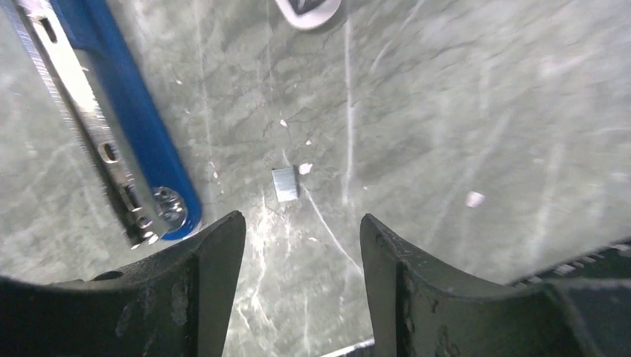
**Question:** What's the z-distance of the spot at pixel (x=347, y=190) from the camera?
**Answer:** 193 millimeters

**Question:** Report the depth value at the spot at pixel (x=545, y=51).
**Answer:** 172 millimeters

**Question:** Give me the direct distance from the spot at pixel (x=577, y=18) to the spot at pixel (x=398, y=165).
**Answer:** 120 millimeters

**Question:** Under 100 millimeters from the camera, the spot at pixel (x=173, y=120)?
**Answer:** Nope

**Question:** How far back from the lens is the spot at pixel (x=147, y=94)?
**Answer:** 168 millimeters

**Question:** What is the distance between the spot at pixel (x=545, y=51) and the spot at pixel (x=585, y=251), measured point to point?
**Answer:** 138 millimeters

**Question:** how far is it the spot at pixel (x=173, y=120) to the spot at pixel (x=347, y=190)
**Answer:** 106 millimeters

